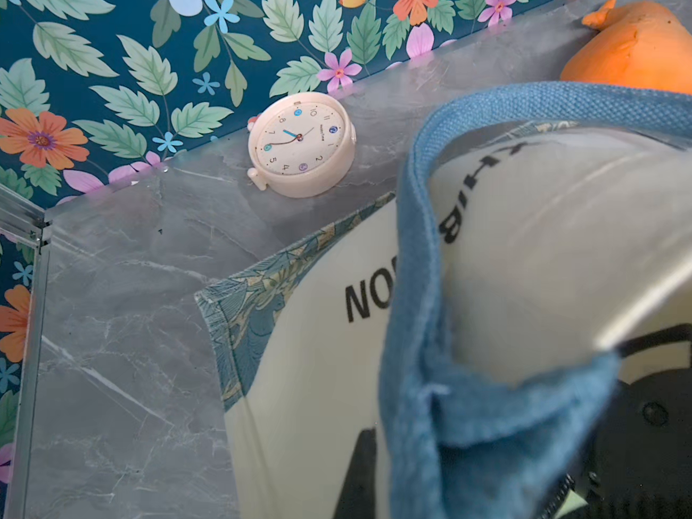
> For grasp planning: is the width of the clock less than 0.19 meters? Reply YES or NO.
YES
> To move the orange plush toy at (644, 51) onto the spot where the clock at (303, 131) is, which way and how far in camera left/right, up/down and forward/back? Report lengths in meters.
left by 0.340 meters, then down by 0.038 meters, then forward by 0.107 meters
